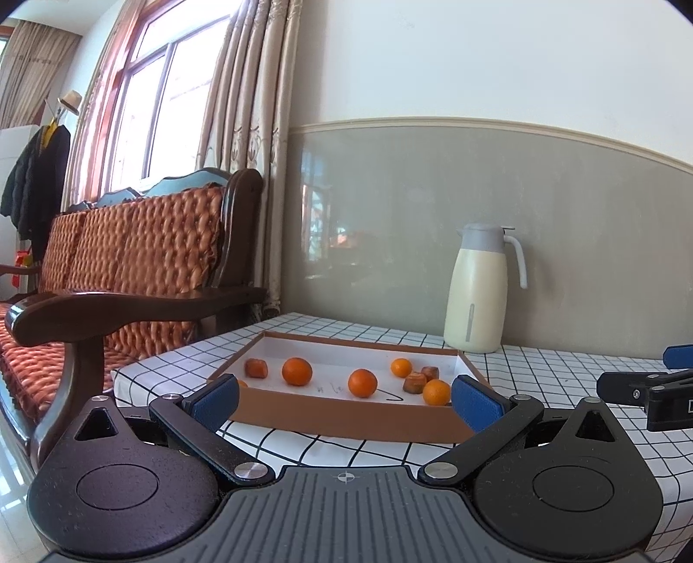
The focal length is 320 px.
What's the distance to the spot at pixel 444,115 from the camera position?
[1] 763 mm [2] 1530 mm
1
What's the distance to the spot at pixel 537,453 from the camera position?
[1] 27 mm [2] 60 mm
2
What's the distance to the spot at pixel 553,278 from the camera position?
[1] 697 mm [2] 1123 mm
1
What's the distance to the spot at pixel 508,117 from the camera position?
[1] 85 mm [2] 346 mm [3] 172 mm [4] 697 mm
4
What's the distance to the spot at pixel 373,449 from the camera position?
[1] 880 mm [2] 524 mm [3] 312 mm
3
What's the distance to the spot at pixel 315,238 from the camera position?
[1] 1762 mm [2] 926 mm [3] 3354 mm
2
